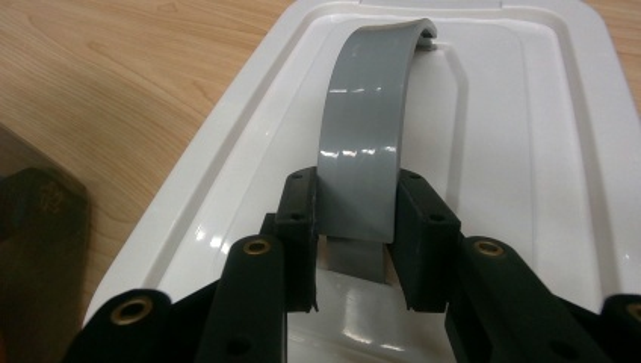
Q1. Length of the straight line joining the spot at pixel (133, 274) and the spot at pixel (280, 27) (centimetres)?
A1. ~17.6 centimetres

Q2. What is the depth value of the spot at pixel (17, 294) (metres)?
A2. ~0.136 metres

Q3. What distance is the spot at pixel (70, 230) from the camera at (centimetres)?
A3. ~16.8 centimetres

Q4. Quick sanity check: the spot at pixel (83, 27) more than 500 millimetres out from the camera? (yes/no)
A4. no

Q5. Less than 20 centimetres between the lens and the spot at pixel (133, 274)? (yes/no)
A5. yes

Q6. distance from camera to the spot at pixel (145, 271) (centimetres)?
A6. ~13.7 centimetres

